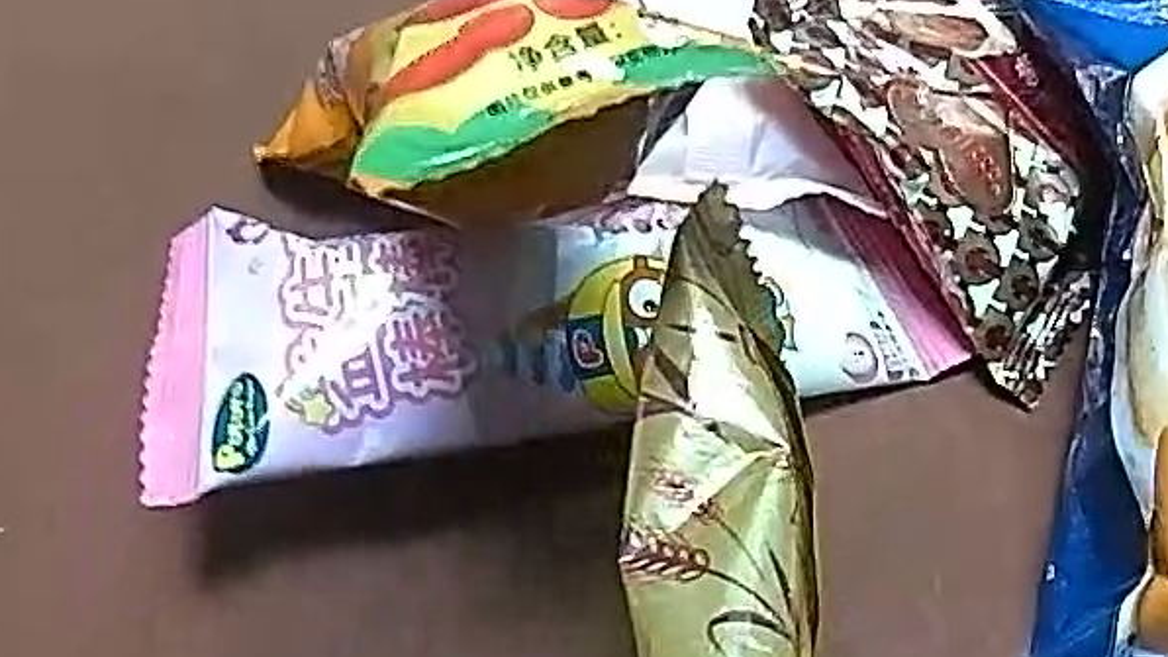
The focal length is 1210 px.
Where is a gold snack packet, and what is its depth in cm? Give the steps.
Pixel: (724, 483)
Opposite edges: (632, 620), (816, 613)
Span in pixels = sqrt((816 - 632)^2 + (620 - 613)^2) = 184 px
Actual span ≈ 1.8 cm
Depth = focal length * actual span / span in pixels = 1210 * 1.8 / 184 = 11.8 cm
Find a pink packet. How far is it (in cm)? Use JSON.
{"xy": [298, 352], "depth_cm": 16.2}
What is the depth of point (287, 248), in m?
0.170
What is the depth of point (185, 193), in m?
0.210
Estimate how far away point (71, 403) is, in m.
0.186
